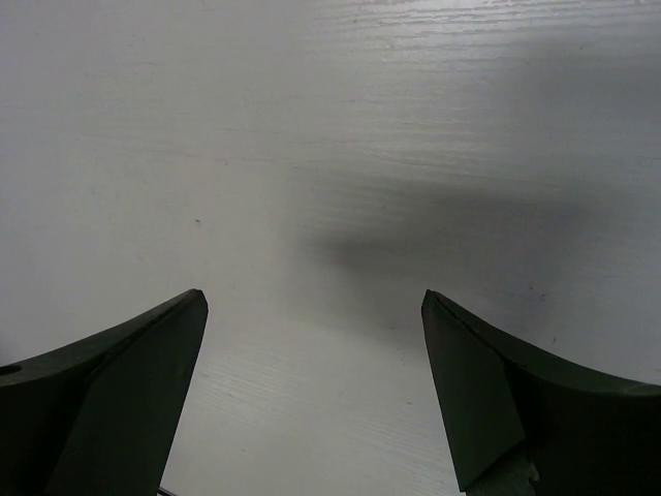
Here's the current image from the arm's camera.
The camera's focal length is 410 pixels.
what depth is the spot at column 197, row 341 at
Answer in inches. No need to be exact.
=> 6
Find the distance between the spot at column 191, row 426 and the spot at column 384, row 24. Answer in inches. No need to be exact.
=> 14
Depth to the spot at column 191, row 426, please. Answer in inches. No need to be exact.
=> 14
